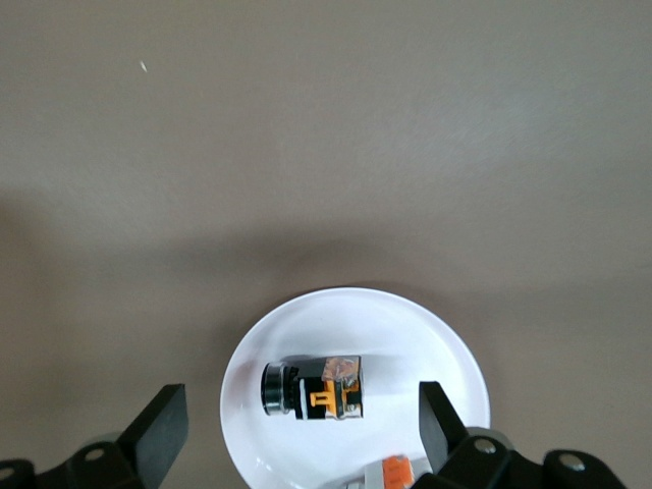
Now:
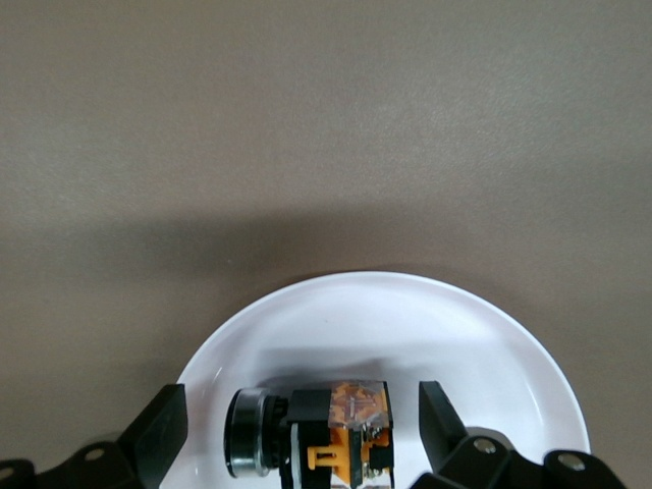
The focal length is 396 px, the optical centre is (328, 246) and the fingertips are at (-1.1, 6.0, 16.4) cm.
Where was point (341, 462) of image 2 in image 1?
[331, 401]
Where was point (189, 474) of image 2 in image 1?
[240, 419]
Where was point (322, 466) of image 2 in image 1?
[319, 404]
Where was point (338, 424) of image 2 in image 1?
[328, 378]
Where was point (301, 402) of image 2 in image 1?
[306, 368]
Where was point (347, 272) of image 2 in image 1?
[334, 287]
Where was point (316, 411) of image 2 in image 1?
[315, 372]
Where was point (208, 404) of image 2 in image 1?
[249, 374]
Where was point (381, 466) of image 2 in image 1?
[354, 403]
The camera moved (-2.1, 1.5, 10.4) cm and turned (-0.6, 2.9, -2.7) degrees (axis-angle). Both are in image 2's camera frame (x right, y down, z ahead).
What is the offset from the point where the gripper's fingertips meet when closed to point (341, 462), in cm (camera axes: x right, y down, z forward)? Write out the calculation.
Match in image 1: (331, 401)
Lens distortion: small
Corrected for the turn = (331, 401) rotated by (0.6, -2.9, 2.7) degrees = (304, 396)
Parallax in y = 396 - 462 = -66 px
Pixels from centre = 396 - 246 = 150 px
Depth = (focal length * move down - pixels from centre * move ahead) / parallax = (396 * 1.5 - 150 * 10.4) / (-66) = (594 - 1560) / (-66) = -966 / (-66) = 14.6 cm
Right of the camera = (x - centre x) * depth / focal length = (341 - 328) * 14.6 / 396 = 0.5 cm
Down from the camera = (y - centre y) * depth / focal length = (462 - 246) * 14.6 / 396 = 8.0 cm
Offset = (right, down, depth) - fingertips = (0.5, 8.0, 14.6) - (-1.1, 6.0, 16.4) = (1.6, 2.0, -1.8) cm
Between the fingers? no
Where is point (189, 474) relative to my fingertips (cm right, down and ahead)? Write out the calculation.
Match in image 1: (240, 419)
Lens distortion: small
Corrected for the turn = (240, 419) rotated by (0.6, -2.9, 2.7) degrees = (211, 411)
Parallax in y = 411 - 474 = -63 px
Pixels from centre = 411 - 246 = 165 px
Depth = (focal length * move down - pixels from centre * move ahead) / parallax = (396 * 1.5 - 165 * 10.4) / (-63) = (594 - 1716) / (-63) = -1122 / (-63) = 17.8 cm
Right of the camera: about -6.3 cm
Down from the camera: about 10.4 cm
Offset = (right, down, depth) - fingertips = (-6.3, 10.4, 17.8) - (-1.1, 6.0, 16.4) = (-5.2, 4.4, 1.4) cm
Between the fingers? no
